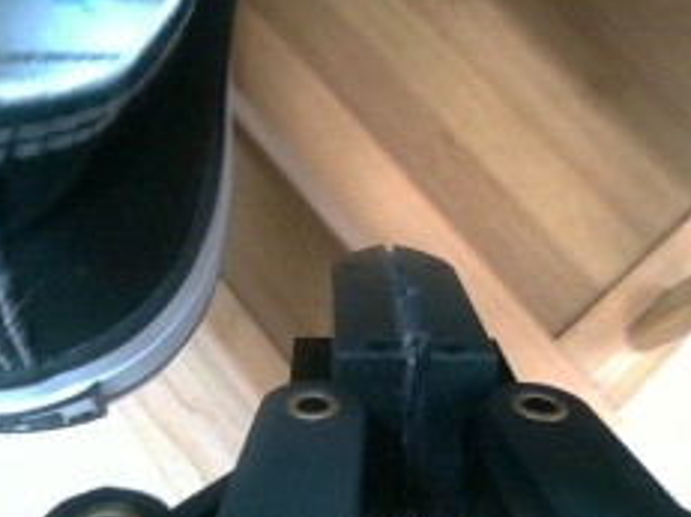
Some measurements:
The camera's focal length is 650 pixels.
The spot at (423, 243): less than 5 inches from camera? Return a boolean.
false

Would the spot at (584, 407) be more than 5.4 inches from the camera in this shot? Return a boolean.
false

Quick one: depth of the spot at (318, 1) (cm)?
17.8 centimeters

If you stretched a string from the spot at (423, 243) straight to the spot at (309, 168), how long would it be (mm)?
32 millimeters

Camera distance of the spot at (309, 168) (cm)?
15.2 centimeters

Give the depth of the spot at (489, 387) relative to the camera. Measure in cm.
8.2 centimeters

